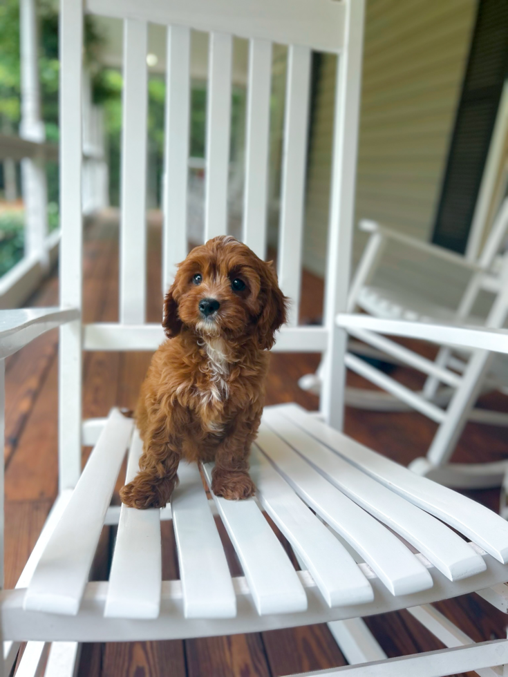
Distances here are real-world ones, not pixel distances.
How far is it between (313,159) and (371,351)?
3.28 metres

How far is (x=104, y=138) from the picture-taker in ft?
35.1

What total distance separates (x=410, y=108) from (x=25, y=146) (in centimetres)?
236

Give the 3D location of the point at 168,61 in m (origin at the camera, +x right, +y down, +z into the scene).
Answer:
(-0.16, -0.52, 1.02)

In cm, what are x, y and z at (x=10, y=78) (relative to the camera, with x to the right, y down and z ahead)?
(-247, -263, 552)

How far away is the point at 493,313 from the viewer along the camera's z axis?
5.31 feet

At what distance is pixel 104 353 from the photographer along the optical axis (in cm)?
243

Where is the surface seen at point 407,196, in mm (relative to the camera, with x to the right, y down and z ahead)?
(999, -924, 3549)

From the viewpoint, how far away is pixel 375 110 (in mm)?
3986

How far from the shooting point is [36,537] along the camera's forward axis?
1.16 meters

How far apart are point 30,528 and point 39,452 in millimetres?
373

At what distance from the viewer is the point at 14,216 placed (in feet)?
13.9

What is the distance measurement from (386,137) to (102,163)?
6930 mm

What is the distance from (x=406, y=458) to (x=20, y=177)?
143 inches

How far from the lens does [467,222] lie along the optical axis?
2773 mm

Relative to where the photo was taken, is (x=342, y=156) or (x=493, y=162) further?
(x=493, y=162)

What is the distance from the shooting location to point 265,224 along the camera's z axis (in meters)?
1.12

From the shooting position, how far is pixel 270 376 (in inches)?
89.8

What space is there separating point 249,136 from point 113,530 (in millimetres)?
882

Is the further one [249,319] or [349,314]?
[349,314]

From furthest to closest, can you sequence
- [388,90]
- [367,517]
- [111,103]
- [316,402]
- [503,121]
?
1. [111,103]
2. [388,90]
3. [503,121]
4. [316,402]
5. [367,517]

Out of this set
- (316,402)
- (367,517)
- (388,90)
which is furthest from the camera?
(388,90)

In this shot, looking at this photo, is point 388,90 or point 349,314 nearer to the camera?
point 349,314
